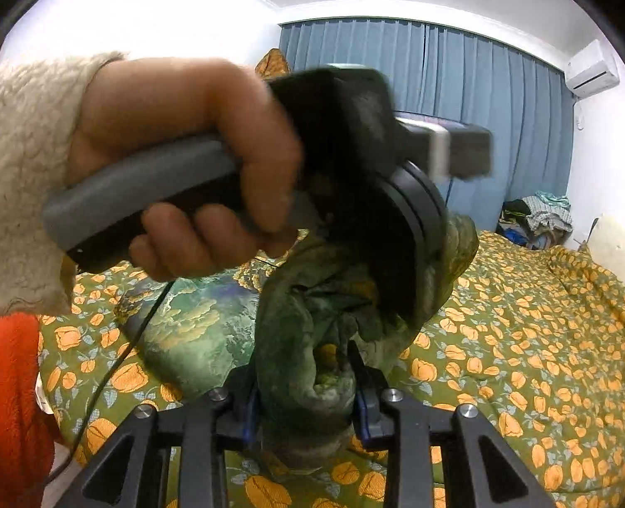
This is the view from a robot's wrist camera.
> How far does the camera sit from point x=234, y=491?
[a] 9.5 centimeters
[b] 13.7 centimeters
[b] 13.7 centimeters
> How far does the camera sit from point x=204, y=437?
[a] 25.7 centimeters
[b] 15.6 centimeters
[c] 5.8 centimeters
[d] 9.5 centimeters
[c] 5.8 centimeters
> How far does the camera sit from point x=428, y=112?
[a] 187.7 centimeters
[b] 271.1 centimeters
[a] 187.7 centimeters
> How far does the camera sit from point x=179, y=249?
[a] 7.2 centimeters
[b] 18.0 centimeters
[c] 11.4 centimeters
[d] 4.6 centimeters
[a] 7.2 centimeters
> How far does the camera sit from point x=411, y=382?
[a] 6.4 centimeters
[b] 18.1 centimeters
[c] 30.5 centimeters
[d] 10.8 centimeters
[c] 30.5 centimeters
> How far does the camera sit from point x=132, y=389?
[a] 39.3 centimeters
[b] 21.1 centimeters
[b] 21.1 centimeters
